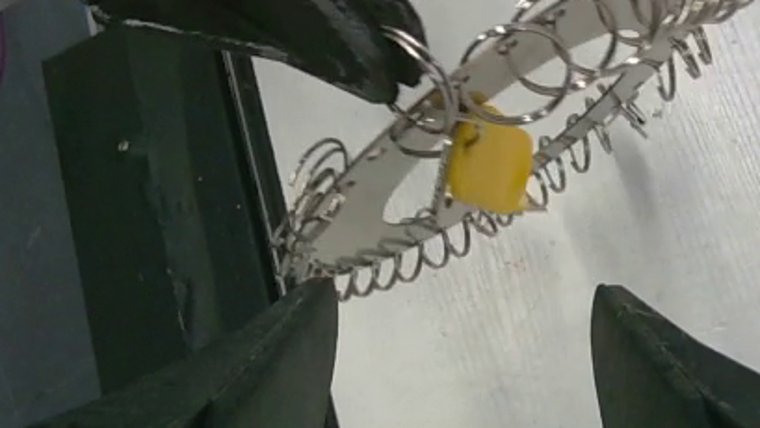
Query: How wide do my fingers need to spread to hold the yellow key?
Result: about 1.7 centimetres
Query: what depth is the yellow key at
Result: about 14.4 centimetres
